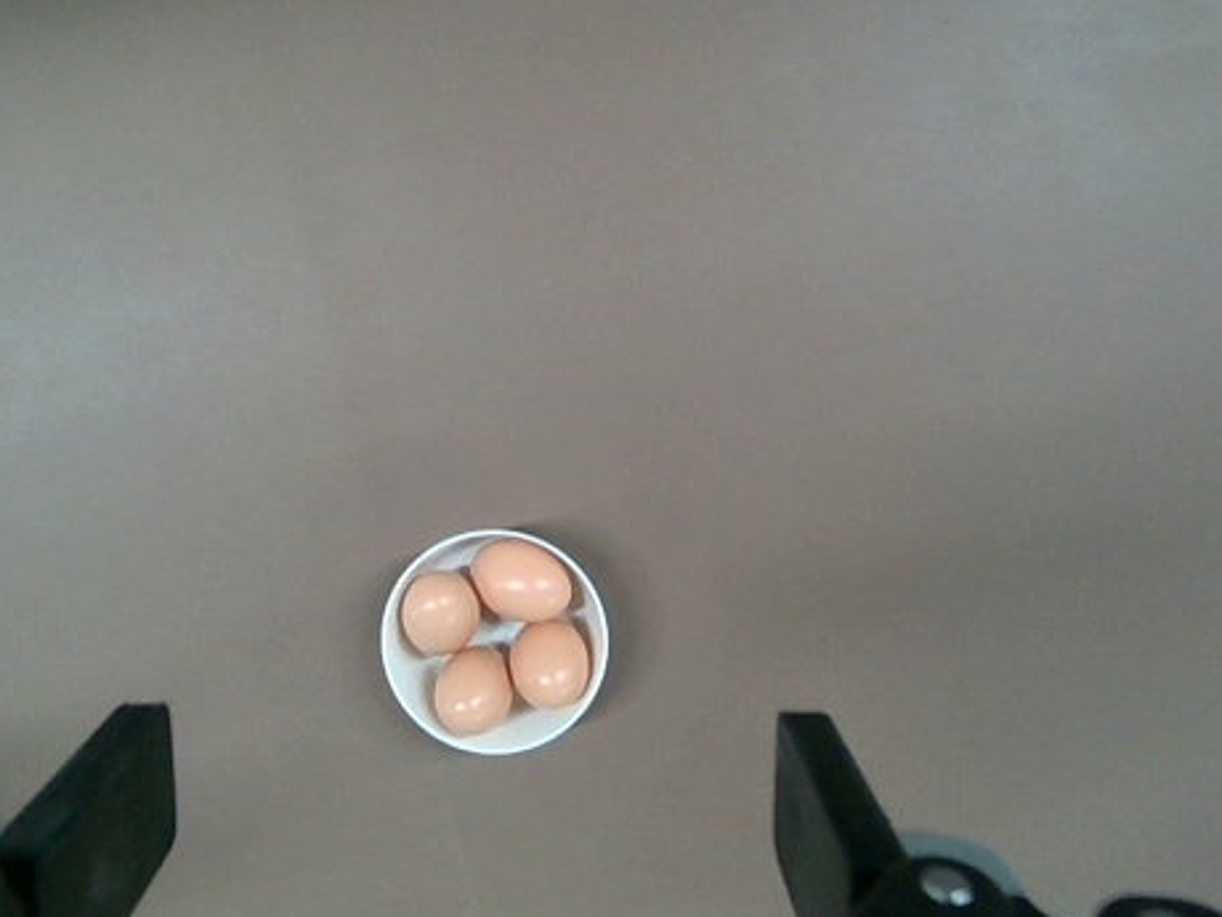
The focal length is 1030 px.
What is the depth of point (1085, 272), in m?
0.578
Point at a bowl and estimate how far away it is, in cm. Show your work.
Pixel: (413, 673)
Opposite edges: (381, 641), (607, 641)
Size in the image = 607 - 381 = 226 px
True size: about 12.1 cm
Depth = focal length * true size / size in the image = 1030 * 12.1 / 226 = 55.1 cm
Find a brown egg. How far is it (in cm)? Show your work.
Pixel: (548, 655)
Opposite edges: (549, 623), (549, 708)
Size in the image = 708 - 623 = 85 px
True size: about 4.3 cm
Depth = focal length * true size / size in the image = 1030 * 4.3 / 85 = 52.1 cm
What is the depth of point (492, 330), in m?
0.583
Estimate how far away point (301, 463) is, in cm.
58.7
